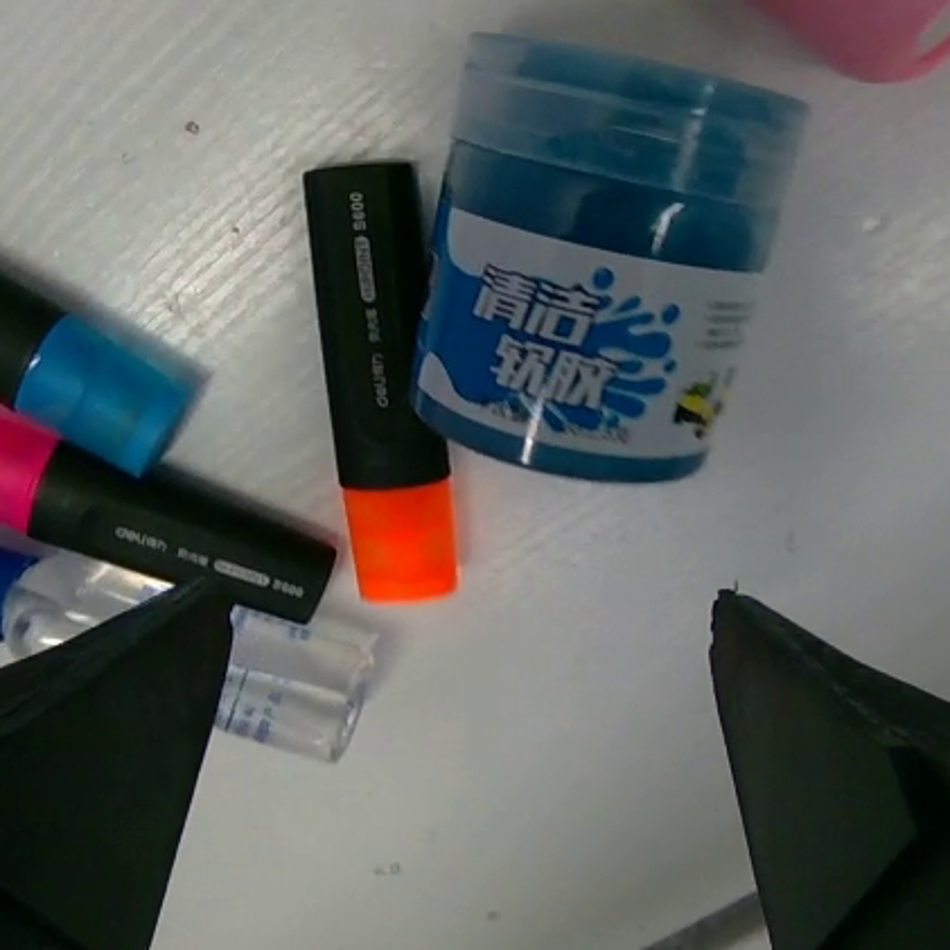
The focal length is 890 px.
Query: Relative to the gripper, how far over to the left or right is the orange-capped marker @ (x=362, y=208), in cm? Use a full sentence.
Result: The side-to-side move that centers the gripper on the orange-capped marker @ (x=362, y=208) is 2.5cm to the left.
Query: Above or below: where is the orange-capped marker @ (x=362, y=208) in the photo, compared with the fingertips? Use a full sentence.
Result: The orange-capped marker @ (x=362, y=208) appears above the fingertips in the photo.
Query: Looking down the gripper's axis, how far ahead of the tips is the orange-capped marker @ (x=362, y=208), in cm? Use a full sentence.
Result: The fingertips would draw level with the orange-capped marker @ (x=362, y=208) after a forward move of 8.8cm.
